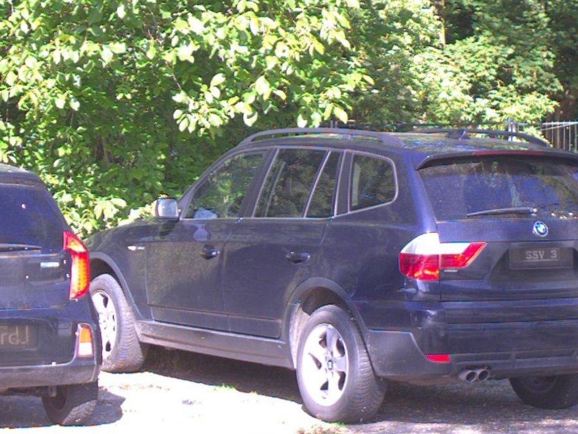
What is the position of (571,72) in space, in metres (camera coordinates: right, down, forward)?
(4.77, -2.43, 38.42)

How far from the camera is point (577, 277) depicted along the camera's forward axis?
41.8ft

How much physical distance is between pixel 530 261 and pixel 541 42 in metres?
24.1

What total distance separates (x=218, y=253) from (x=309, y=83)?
6541 mm

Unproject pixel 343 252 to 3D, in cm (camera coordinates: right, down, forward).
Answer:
(31, 20, 1306)

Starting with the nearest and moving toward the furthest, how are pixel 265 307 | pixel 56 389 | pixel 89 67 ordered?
pixel 56 389, pixel 265 307, pixel 89 67

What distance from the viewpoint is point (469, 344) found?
12.3 metres

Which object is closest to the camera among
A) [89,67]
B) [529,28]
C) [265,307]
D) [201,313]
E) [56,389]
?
[56,389]

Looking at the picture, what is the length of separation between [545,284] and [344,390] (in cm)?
137

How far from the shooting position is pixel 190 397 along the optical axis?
1397 centimetres

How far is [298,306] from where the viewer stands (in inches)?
527

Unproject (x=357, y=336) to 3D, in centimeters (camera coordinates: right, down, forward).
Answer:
(39, 67, 1283)

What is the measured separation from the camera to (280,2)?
20534mm

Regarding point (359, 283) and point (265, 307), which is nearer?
point (359, 283)

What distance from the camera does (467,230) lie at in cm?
1244

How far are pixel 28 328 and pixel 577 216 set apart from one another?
123 inches

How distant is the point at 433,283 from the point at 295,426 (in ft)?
4.04

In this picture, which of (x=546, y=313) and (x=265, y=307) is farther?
(x=265, y=307)

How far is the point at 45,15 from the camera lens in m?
19.7

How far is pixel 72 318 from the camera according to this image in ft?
38.9

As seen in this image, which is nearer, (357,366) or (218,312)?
(357,366)

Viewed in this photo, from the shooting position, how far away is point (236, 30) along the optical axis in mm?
19618

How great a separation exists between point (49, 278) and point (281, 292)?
1.84m
